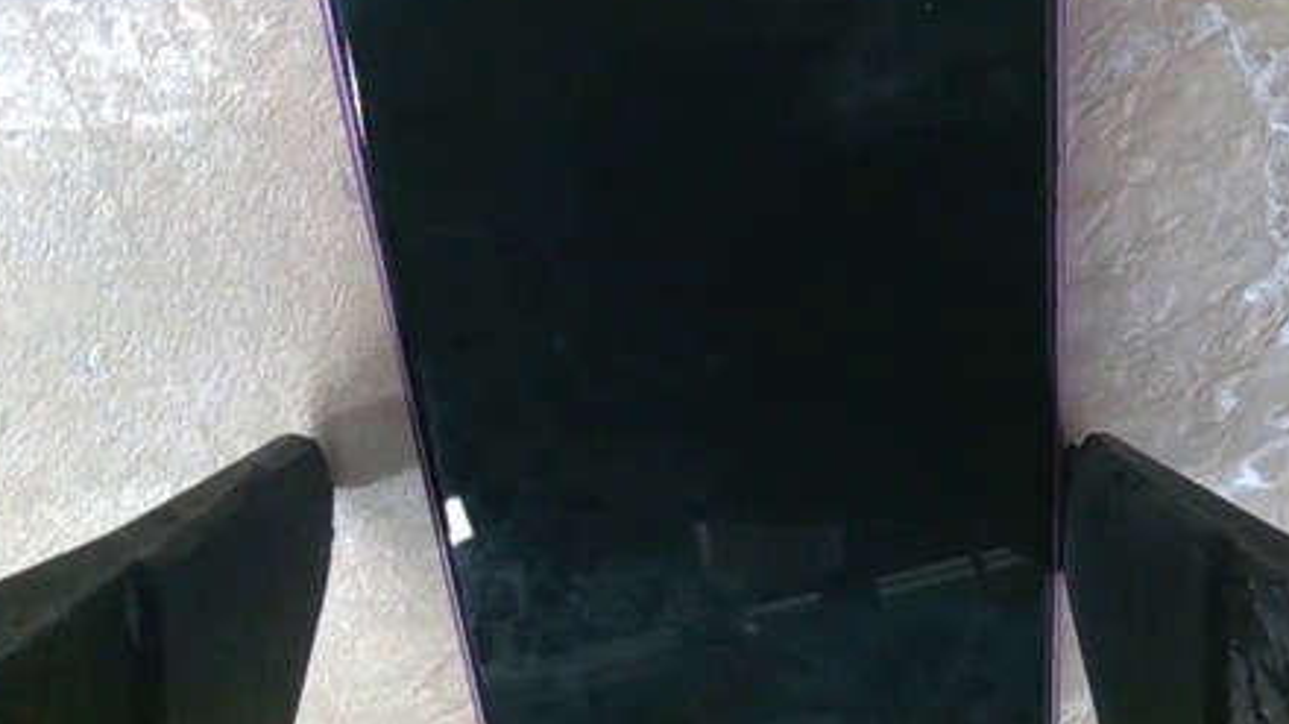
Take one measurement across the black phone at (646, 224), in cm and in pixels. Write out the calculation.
Physical span ≈ 6.9 cm
Edge pixels: (373, 224), (1053, 224)
Span in the image = 1053 - 373 = 680 px
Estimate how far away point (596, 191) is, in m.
0.129
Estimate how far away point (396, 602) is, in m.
0.162
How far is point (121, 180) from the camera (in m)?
0.138
